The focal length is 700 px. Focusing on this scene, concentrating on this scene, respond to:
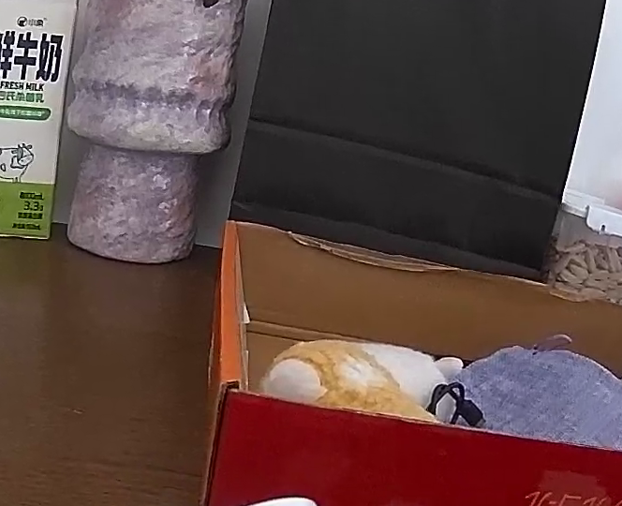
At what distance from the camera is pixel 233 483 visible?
0.229 m

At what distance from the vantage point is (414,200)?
54.4 cm

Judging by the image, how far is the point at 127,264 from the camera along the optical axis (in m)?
0.542

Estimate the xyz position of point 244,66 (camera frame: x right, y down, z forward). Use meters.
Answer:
(-0.054, -0.159, 0.577)

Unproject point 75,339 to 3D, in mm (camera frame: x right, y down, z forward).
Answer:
(-138, 49, 392)

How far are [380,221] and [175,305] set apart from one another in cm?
17.4

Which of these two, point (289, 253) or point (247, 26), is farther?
point (247, 26)

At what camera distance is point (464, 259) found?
55.3 centimetres

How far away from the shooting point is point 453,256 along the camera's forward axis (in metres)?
0.553

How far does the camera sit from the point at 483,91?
52.4 cm

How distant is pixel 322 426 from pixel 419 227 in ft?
1.129

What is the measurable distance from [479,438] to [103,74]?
15.55 inches

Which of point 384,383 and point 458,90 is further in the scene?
point 458,90

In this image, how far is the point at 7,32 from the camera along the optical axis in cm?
50.5

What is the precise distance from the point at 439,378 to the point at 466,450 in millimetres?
112

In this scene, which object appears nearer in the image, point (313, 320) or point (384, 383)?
point (384, 383)

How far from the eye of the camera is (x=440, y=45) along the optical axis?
51.9 centimetres
